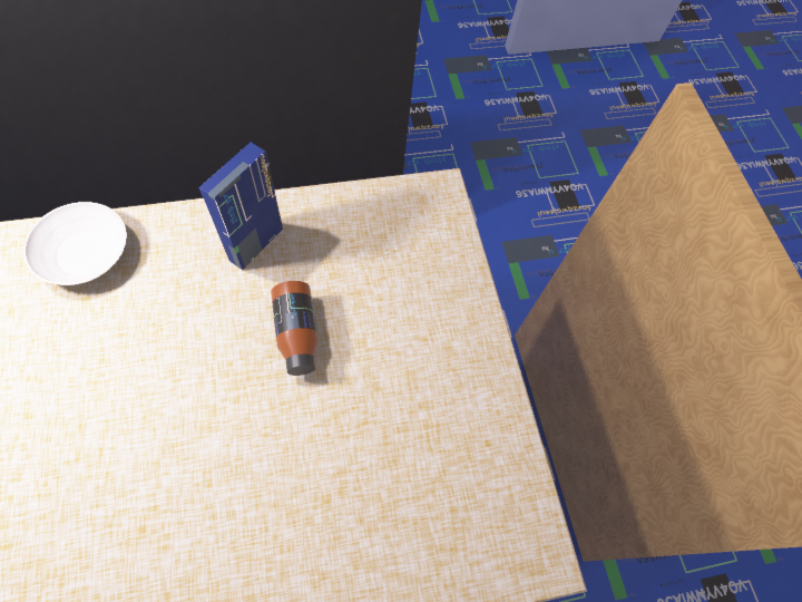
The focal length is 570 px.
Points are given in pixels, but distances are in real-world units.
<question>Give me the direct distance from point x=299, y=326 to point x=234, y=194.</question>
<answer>5.9 inches</answer>
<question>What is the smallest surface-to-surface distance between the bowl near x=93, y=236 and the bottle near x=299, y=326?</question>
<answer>6.9 inches</answer>
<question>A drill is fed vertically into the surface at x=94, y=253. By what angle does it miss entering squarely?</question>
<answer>0°</answer>
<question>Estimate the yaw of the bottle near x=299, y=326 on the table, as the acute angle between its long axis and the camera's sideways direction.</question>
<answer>79°</answer>
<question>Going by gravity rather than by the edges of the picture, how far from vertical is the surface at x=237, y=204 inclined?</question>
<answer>0°</answer>
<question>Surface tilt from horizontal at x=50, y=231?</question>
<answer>45°</answer>
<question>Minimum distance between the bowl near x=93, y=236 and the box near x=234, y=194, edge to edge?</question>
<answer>4.4 inches</answer>
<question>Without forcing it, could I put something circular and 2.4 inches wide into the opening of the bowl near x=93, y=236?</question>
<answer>yes</answer>
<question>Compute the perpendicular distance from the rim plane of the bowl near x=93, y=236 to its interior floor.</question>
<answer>0.9 inches</answer>
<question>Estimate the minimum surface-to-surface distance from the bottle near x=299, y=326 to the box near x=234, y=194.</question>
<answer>2.2 inches</answer>
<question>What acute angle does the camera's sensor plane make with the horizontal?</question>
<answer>26°</answer>
